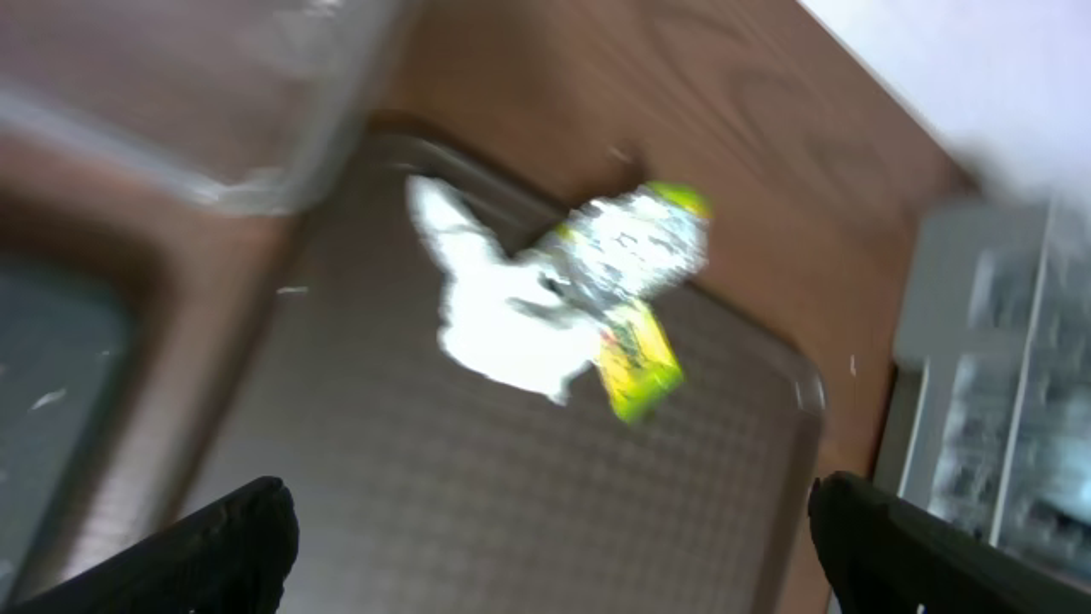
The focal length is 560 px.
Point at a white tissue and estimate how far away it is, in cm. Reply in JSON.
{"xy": [517, 335], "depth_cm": 31.9}
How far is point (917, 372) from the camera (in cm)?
48.3
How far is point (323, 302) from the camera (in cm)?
27.9
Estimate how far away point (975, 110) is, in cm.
52.9
